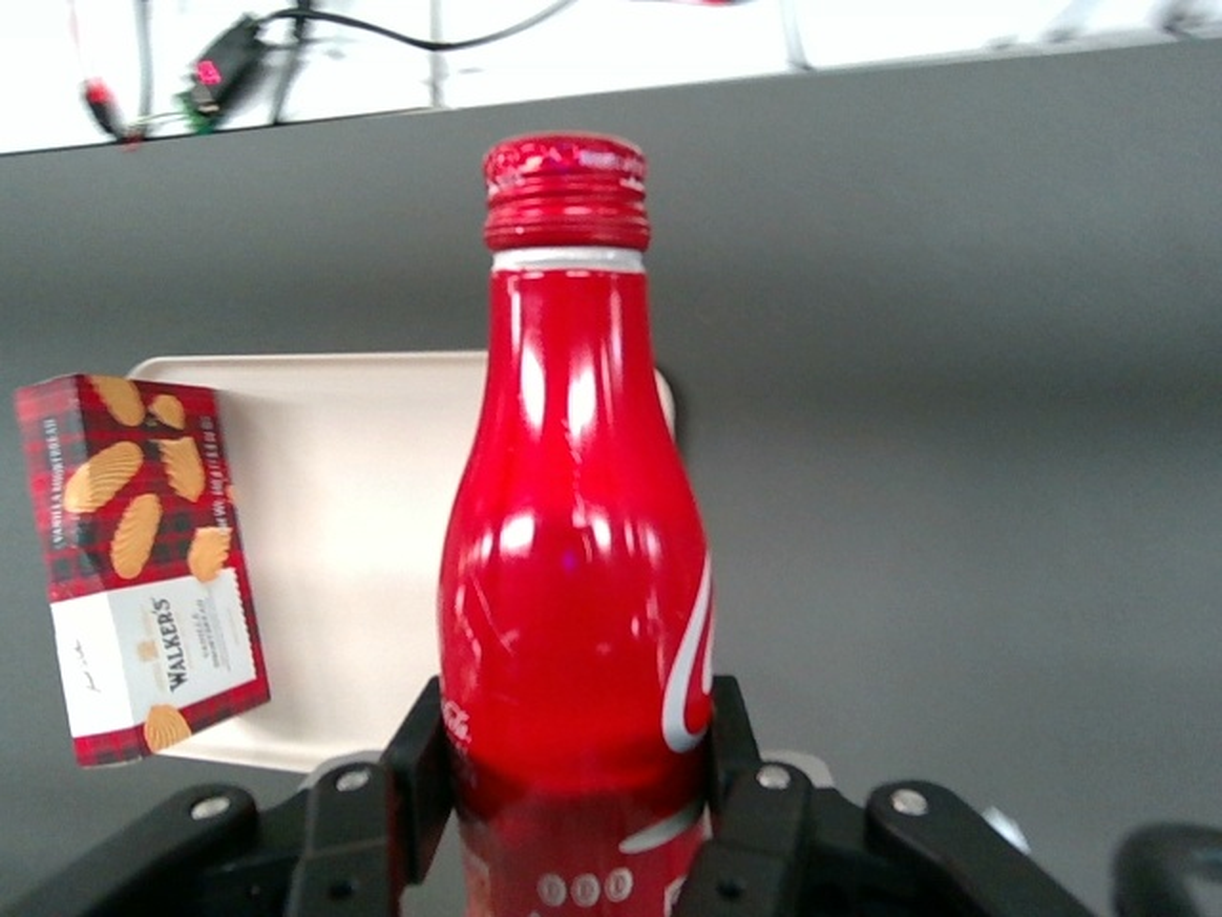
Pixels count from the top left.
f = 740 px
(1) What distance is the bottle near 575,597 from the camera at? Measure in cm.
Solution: 11.3
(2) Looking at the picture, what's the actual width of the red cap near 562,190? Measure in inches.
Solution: 0.7
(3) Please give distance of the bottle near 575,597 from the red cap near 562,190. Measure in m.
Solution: 0.063
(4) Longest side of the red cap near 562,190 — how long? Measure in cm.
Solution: 2.5
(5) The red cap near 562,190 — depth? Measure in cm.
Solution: 11.3
